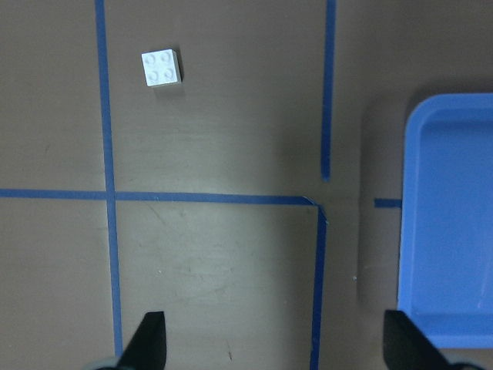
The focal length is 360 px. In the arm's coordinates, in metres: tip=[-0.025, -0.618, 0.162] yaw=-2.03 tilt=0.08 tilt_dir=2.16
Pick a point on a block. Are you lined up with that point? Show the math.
Block: pixel (162, 69)
Spot straight below the gripper: (269, 213)
Gap right in the image ≈ -0.096 m
Gap up in the image ≈ 0.132 m
Image right, in the arm's axes = (cos(yaw), sin(yaw)) = (cos(-2.03), sin(-2.03)) = (-0.443, -0.896)
Image up, in the arm's axes = (-sin(yaw), cos(yaw)) = (0.896, -0.443)
Move = gap right × image right + gap up × image up = -0.096 × (-0.443, -0.896) + 0.132 × (0.896, -0.443) = (0.161, 0.028) m
Goal = tip + move = (-0.025, -0.618) + (0.161, 0.028) = (0.136, -0.590) m
Length of the move = √(0.161² + 0.028²) = 0.163 m
Lined up (within 0.02 m)? 0.163 ≥ 0.02, so no
